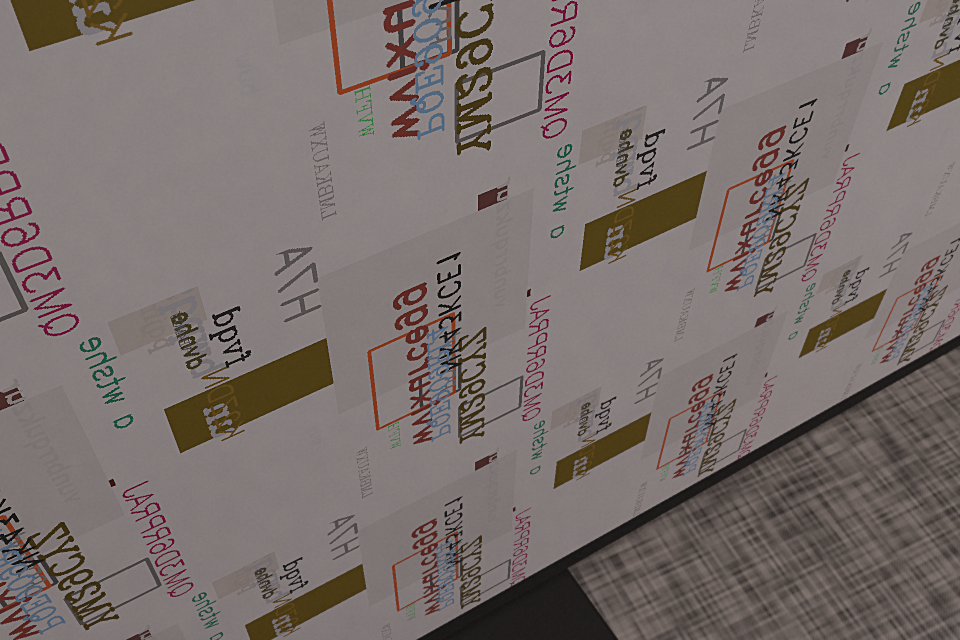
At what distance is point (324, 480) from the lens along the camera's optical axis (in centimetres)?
22.8

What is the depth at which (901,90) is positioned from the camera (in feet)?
0.805

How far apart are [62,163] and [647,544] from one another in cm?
38.0

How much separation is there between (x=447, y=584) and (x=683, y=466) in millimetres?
84

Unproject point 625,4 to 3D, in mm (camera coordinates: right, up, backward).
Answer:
(24, 52, -177)

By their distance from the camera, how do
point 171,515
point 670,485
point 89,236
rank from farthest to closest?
1. point 670,485
2. point 171,515
3. point 89,236

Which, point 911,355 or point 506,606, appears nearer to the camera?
point 911,355

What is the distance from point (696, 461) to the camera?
0.335 metres

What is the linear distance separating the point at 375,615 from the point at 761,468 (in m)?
0.269

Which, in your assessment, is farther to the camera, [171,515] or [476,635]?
[476,635]

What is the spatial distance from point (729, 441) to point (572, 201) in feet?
0.516

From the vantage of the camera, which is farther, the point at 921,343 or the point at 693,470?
the point at 921,343

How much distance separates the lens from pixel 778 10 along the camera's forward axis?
0.200 meters

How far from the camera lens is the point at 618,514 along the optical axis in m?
0.331

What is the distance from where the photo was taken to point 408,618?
300 mm

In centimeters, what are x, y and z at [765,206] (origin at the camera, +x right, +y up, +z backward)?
(6.6, 2.6, -24.8)

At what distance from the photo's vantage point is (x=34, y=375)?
0.164 metres

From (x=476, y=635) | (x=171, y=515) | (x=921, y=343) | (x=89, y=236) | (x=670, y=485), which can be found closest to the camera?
(x=89, y=236)

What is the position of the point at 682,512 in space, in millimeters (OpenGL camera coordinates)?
(92, -87, -488)

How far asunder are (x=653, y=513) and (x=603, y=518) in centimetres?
2.8

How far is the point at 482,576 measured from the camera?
1.008 feet

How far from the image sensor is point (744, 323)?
285 millimetres

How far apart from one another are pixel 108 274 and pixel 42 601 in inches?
3.18
